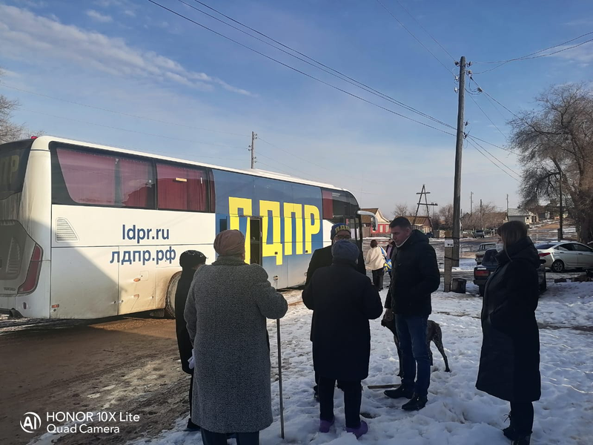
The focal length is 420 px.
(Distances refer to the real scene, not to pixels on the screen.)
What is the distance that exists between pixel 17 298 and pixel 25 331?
1.85 m

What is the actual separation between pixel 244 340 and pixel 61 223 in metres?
5.98

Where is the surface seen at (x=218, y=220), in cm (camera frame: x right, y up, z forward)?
(-196, 5, 1056)

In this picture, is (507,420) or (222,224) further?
(222,224)

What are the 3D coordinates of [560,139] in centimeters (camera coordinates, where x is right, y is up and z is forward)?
(1929, 609, 3070)

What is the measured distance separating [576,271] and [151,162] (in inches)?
835

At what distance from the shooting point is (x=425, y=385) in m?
4.18

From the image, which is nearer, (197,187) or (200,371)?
(200,371)

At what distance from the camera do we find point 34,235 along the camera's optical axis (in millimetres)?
7059

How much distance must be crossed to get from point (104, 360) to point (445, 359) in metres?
5.08

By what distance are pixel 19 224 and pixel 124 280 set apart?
2083mm

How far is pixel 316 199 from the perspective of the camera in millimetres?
14117

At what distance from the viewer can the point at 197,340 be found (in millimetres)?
2855

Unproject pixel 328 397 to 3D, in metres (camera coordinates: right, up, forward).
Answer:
(0.28, -1.55, 3.73)

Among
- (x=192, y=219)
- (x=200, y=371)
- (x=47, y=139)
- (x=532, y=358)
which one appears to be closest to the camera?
(x=200, y=371)

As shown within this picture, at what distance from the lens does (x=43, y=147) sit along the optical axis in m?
7.22

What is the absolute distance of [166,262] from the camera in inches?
362

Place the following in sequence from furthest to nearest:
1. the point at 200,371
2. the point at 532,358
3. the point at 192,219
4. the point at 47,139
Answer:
1. the point at 192,219
2. the point at 47,139
3. the point at 532,358
4. the point at 200,371

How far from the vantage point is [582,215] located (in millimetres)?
29031

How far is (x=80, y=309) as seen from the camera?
7574mm

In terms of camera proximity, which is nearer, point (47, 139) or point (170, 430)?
point (170, 430)

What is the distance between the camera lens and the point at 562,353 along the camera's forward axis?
6184 mm

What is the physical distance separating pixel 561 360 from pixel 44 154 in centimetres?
867
